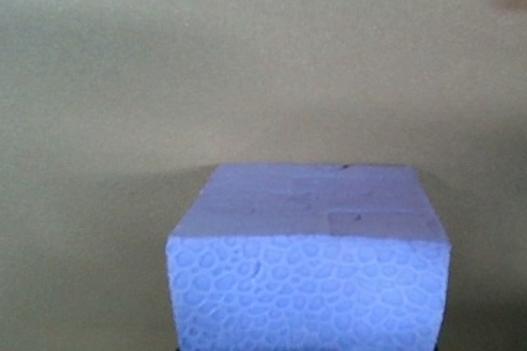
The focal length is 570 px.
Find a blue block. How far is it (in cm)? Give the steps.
Location: (309, 268)
Endpoints: (176, 319), (441, 319)
Apparent size = 441 - 176 = 265 px
Actual size ≈ 5.7 cm
Distance from the camera = focal length * actual size / apparent size = 570 * 5.7 / 265 = 12.3 cm
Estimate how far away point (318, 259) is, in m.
0.117
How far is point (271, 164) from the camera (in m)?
0.172
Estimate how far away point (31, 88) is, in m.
0.163
